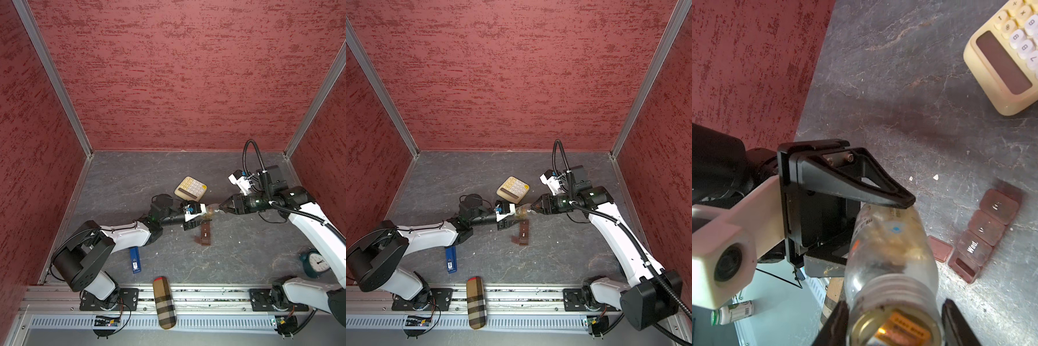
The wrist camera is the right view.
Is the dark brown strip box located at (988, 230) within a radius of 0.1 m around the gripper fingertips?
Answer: No.
